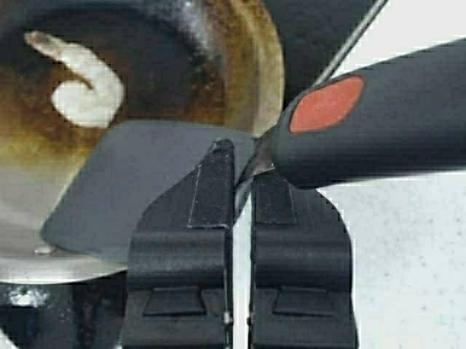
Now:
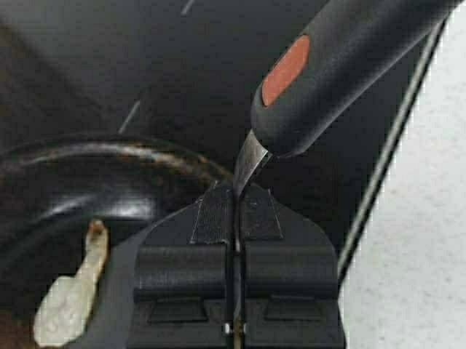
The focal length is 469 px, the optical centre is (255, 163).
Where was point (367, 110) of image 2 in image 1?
out of view
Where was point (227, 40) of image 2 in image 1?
out of view
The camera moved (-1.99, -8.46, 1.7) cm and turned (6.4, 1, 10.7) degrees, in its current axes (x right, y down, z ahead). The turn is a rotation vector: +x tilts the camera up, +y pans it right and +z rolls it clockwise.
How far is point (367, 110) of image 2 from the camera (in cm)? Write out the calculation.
In image 1: out of view, so can't triangulate
Depth by eye ≈ 28.3 cm
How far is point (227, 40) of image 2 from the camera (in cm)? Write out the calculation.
In image 1: out of view, so can't triangulate
Depth by eye ≈ 34.7 cm
